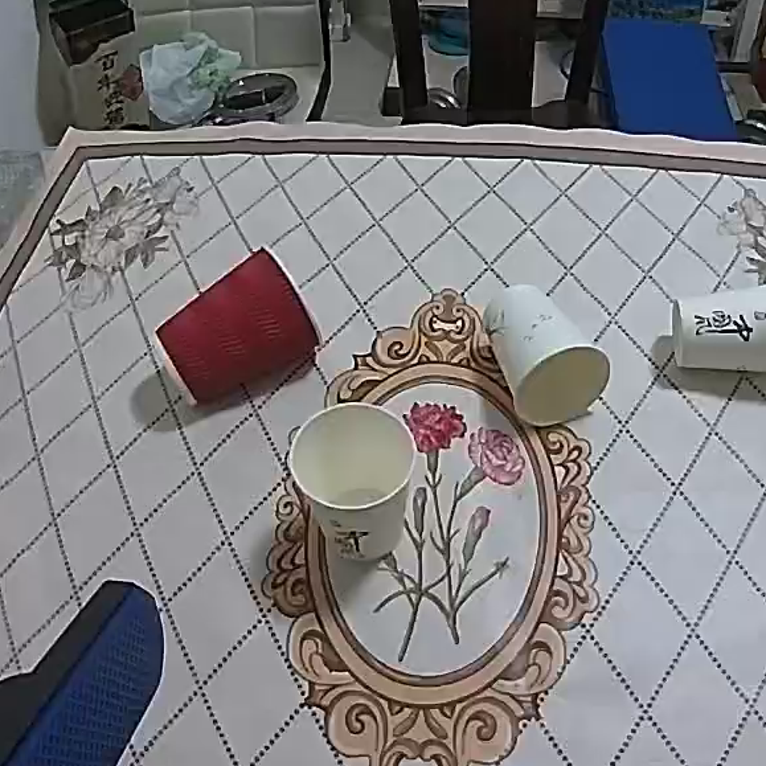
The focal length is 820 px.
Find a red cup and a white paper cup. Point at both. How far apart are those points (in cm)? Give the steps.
Red cup: pixel (250, 326), depth ≈ 55.8 cm
White paper cup: pixel (742, 326), depth ≈ 58.8 cm
Offset across the image ≈ 35.6 cm
Depth offset = 58.8 - 55.8 = 3.0 cm
Distance = sqrt(offset across the image^2 + depth offset^2) = sqrt(35.6^2 + 3.0^2) = 35.7 cm
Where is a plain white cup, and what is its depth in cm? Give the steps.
Pixel: (552, 368)
Edge pixels: (486, 307), (586, 409)
Apparent span = sqrt((586 - 486)^2 + (409 - 307)^2) = 143 px
Real span ≈ 10.4 cm
Distance = focal length * real span / apparent span = 820 * 10.4 / 143 = 59.6 cm
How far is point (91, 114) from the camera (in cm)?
116.1
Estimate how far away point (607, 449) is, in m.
0.580
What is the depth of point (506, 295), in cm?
60.2
